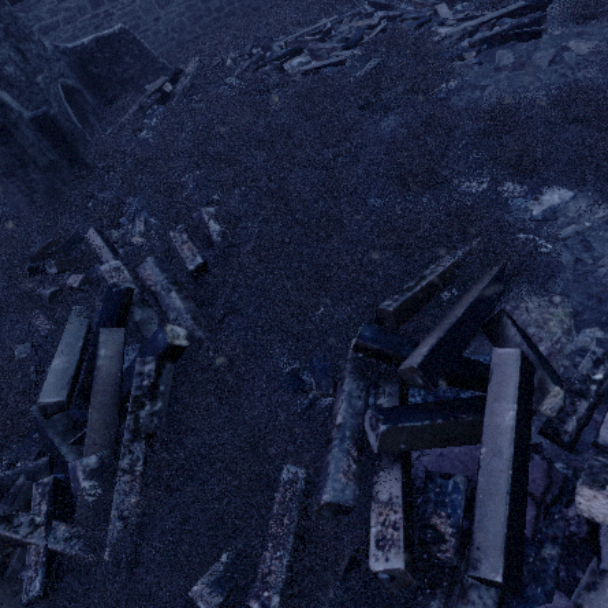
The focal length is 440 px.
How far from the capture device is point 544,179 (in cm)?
379

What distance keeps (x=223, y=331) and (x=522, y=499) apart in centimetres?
256

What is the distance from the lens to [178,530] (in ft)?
9.01

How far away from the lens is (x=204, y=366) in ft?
12.1

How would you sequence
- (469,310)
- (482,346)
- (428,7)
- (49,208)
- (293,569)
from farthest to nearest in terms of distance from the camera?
(428,7), (49,208), (482,346), (469,310), (293,569)

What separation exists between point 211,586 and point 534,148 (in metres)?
4.41

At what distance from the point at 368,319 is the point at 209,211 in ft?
8.68

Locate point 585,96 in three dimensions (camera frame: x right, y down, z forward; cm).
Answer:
(294, -217, 427)

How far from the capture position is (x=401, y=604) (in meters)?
2.16

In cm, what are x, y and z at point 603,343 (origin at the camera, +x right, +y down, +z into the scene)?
(206, 27, 290)

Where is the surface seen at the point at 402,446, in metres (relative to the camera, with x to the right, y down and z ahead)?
(0.56, 0.80, 2.48)

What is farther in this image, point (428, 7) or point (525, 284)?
point (428, 7)

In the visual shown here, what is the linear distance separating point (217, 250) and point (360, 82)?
11.7 ft

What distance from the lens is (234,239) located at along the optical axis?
4.96 meters

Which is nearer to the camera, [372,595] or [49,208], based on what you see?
[372,595]

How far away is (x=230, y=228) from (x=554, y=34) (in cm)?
554

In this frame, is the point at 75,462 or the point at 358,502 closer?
the point at 358,502

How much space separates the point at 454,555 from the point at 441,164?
12.7ft

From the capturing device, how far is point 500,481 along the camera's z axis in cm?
229

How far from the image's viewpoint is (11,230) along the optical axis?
22.9ft

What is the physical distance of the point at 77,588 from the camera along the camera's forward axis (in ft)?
9.15

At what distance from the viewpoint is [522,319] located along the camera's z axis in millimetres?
3167

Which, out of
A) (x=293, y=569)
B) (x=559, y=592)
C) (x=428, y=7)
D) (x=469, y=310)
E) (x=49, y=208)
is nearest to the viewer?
(x=559, y=592)
